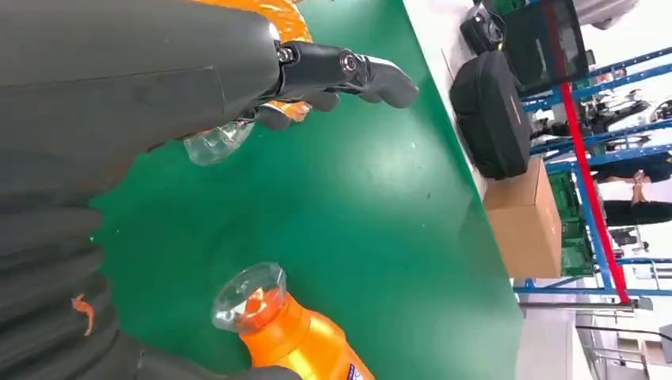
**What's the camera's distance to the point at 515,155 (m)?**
0.751

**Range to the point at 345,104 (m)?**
0.445

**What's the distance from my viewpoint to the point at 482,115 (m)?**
0.717

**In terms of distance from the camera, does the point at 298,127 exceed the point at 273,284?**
yes

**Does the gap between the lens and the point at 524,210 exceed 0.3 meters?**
yes

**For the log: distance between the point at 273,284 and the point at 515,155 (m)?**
0.679

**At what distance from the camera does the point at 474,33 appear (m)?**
0.909

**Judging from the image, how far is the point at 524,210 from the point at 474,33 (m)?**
0.504

